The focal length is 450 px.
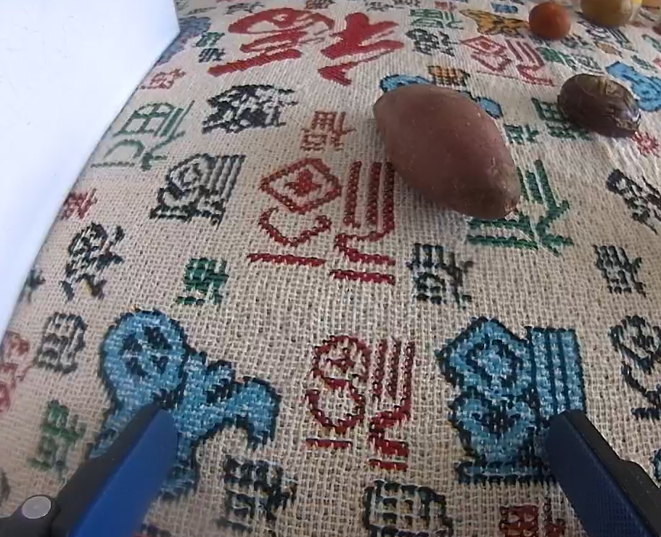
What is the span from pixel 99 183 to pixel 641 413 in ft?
0.742

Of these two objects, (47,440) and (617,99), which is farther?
(617,99)

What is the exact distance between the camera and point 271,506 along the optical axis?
98mm

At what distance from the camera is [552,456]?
0.316 feet

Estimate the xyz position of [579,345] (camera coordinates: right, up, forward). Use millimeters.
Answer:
(76, -23, 120)

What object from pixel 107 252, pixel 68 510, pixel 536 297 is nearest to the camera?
pixel 68 510

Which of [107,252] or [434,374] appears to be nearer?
[434,374]

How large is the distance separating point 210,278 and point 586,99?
188 mm

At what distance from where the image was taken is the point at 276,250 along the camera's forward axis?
0.491 ft

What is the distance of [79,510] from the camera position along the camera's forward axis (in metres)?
0.064

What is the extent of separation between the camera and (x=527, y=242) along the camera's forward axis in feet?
0.483

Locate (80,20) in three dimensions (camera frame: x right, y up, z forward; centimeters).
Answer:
(-12.0, 11.8, 16.5)

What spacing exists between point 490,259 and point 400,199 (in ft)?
0.134

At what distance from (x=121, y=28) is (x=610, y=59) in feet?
1.056

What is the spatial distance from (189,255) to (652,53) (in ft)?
1.282

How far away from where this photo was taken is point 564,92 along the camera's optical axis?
0.629ft

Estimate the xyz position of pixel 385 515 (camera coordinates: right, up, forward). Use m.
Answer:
(0.013, -0.060, 0.096)

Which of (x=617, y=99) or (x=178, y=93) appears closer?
(x=617, y=99)

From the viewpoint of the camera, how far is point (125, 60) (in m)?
0.217

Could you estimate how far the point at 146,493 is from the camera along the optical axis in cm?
8.6

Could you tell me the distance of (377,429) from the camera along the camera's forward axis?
0.110 meters

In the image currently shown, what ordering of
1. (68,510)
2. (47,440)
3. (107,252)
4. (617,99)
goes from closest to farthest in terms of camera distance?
1. (68,510)
2. (47,440)
3. (107,252)
4. (617,99)

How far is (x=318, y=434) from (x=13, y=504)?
0.321ft
